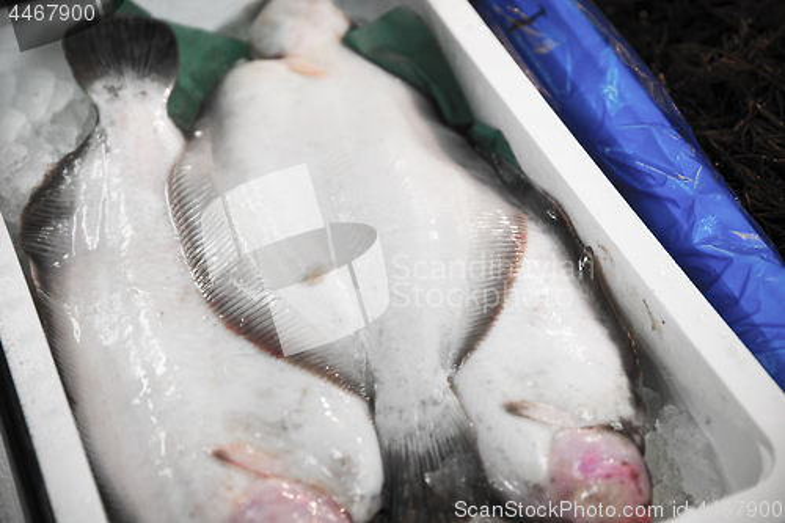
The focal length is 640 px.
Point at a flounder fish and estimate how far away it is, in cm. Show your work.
Pixel: (167, 336)
Opposite edges: (63, 44), (261, 520)
Apparent size = sqrt((261 - 63)**2 + (520 - 44)**2) = 516 px
Physical size ~ 44.0 cm
Depth = focal length * physical size / apparent size = 640 * 44.0 / 516 = 54.6 cm
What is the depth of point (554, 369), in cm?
54.4
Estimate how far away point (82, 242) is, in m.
0.598
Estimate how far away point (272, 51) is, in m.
0.730
